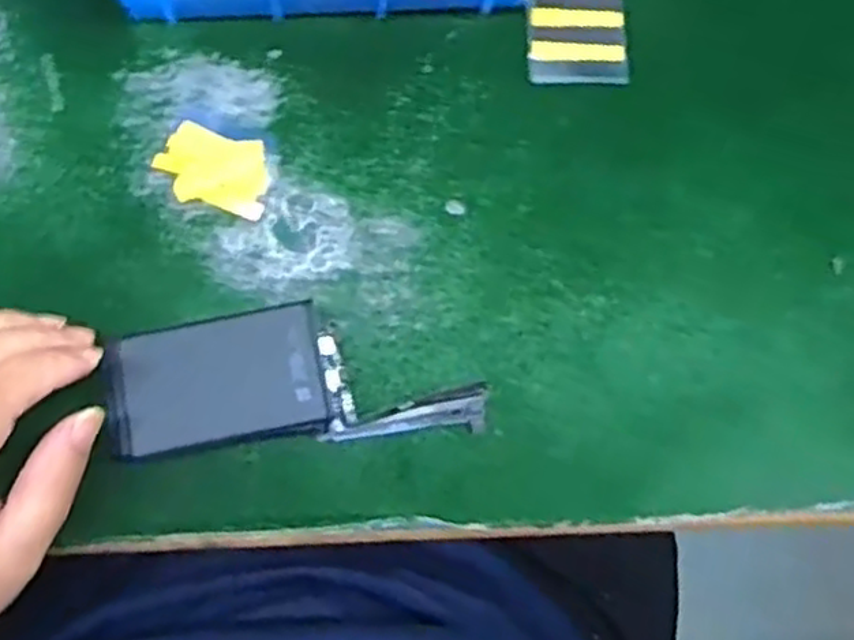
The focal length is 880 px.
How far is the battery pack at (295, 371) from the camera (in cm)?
35.0
